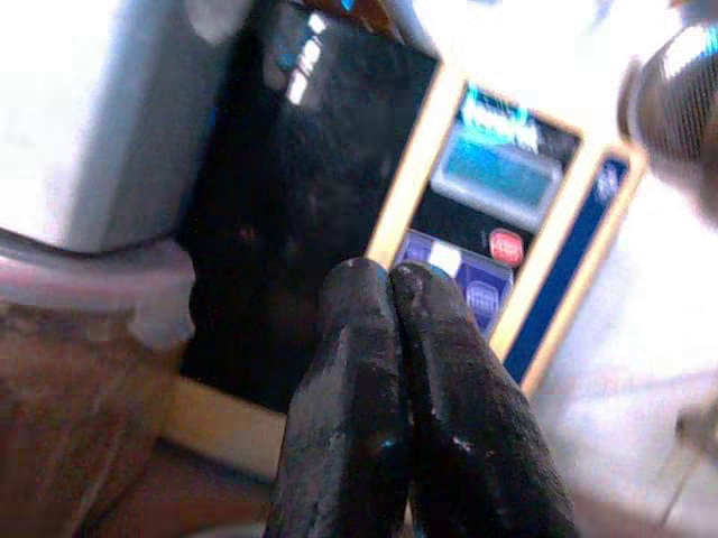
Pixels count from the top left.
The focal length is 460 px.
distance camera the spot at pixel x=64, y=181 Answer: 6.9 inches.
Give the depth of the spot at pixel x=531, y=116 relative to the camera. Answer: 9.7 inches.
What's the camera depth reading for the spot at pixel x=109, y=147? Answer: 7.0 inches.
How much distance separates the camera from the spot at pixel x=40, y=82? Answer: 6.4 inches.
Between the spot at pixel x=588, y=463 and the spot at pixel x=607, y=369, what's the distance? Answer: 4.1 inches.
